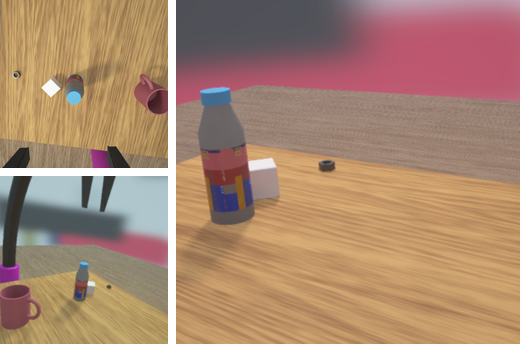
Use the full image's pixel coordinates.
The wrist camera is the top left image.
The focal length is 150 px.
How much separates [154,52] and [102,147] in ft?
1.134

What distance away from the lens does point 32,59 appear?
440 millimetres

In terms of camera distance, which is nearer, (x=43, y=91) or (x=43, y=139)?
(x=43, y=91)

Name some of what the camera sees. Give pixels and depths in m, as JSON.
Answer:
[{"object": "nut", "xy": [14, 75], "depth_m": 0.445}, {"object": "bottle", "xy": [74, 89], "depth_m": 0.340}, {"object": "cube", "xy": [51, 86], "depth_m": 0.424}, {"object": "mug", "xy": [157, 99], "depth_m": 0.464}]

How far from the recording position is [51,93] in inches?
16.89

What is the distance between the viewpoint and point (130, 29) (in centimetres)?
42.9

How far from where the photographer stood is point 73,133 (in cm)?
50.8

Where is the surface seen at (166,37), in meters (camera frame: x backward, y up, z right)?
(-0.438, 0.131, 0.232)

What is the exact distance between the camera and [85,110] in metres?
0.487

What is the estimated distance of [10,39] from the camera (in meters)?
0.423

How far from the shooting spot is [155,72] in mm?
464

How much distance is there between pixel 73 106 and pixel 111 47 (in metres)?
0.212

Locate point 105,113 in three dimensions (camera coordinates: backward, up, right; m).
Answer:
(-0.493, -0.095, 0.069)

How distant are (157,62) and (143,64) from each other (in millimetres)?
41

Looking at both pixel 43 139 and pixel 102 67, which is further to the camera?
pixel 43 139

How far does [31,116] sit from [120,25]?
0.381m

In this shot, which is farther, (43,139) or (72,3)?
(43,139)

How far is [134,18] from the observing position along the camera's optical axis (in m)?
0.422
